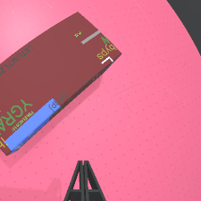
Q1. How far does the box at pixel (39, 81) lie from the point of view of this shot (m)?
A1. 0.130 meters.

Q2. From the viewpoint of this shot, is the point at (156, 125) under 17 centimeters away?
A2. No.

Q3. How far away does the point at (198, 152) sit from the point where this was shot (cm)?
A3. 24.6 centimeters.

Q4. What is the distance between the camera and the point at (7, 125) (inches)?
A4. 4.5 inches.

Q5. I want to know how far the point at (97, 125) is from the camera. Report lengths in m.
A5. 0.196 meters.

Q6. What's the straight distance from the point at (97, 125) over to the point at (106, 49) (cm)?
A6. 8.7 centimeters.

